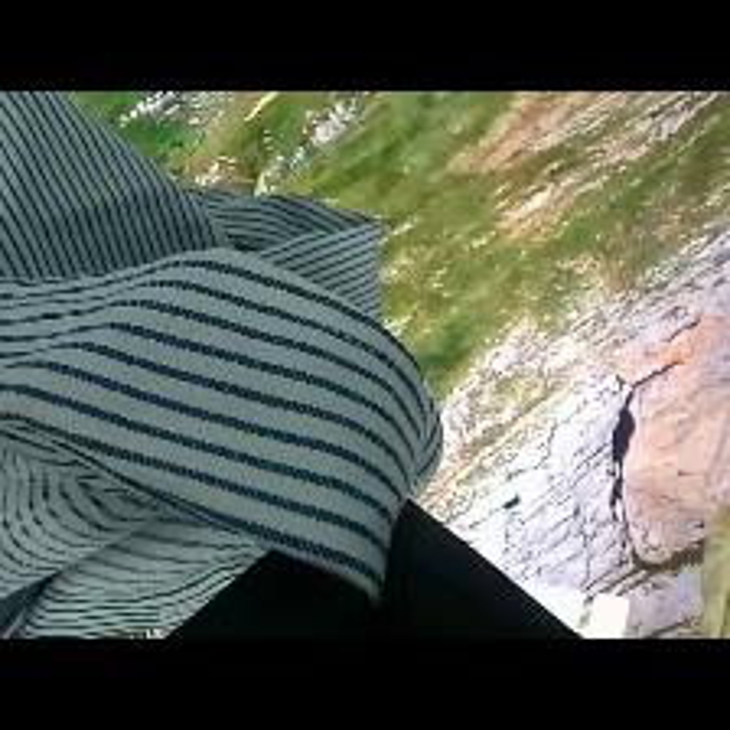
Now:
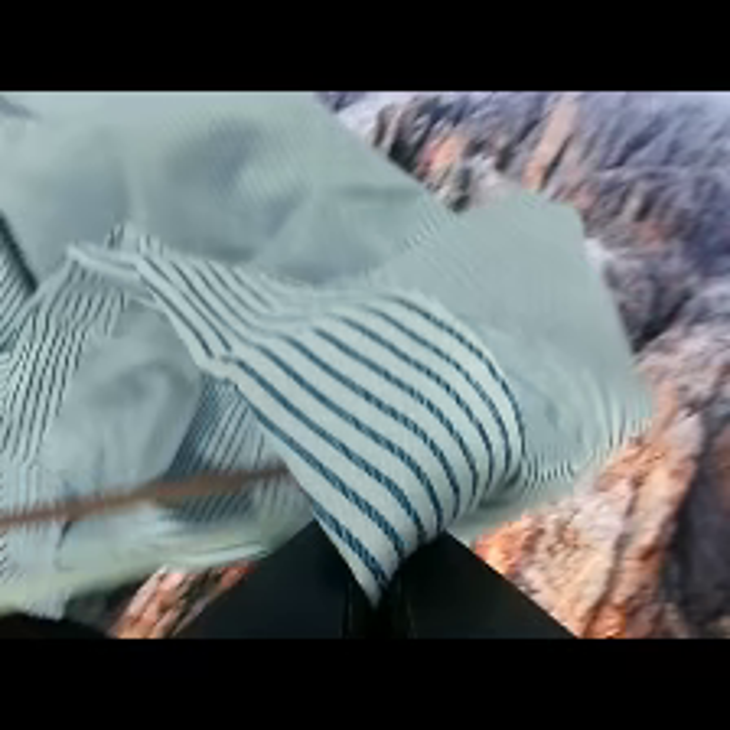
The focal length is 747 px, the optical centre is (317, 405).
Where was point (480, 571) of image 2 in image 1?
on the gripper
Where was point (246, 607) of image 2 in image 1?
on the gripper
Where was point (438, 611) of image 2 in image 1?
on the gripper
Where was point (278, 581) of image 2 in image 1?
on the gripper
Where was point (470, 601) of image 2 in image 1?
on the gripper
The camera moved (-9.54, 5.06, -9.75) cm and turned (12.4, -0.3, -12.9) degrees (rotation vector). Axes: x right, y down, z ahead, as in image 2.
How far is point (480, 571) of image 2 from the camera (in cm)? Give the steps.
Same point in image 1: it moves with the camera, so can't triangulate
Estimated depth ≈ 12.3 cm
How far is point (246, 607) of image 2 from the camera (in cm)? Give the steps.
Same point in image 1: it moves with the camera, so can't triangulate
Estimated depth ≈ 10.9 cm
